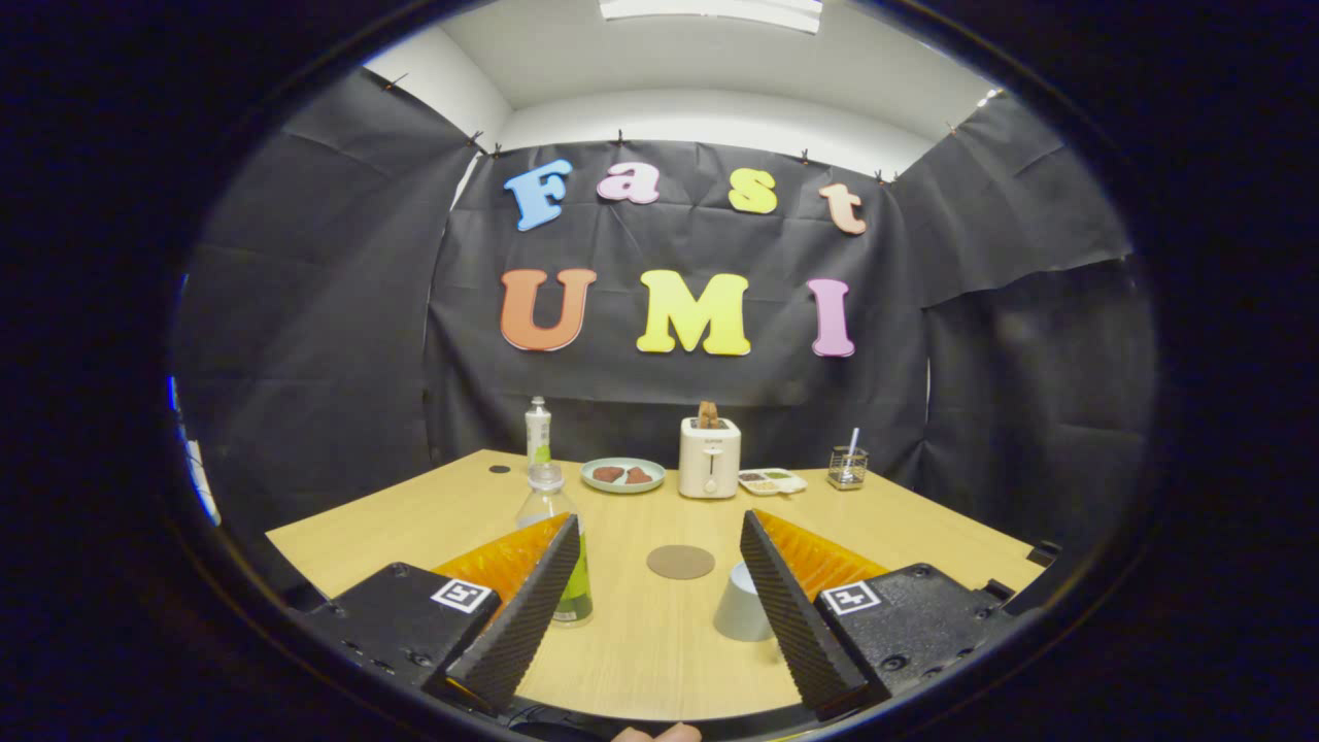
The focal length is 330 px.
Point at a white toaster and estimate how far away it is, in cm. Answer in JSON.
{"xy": [709, 457], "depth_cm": 65.4}
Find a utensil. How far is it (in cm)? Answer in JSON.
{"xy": [847, 466], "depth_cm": 68.4}
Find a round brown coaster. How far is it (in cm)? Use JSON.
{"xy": [680, 562], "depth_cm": 39.1}
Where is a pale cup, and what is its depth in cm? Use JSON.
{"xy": [743, 606], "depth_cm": 22.0}
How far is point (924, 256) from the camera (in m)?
0.906
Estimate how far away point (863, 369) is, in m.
0.989
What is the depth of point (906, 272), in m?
0.979
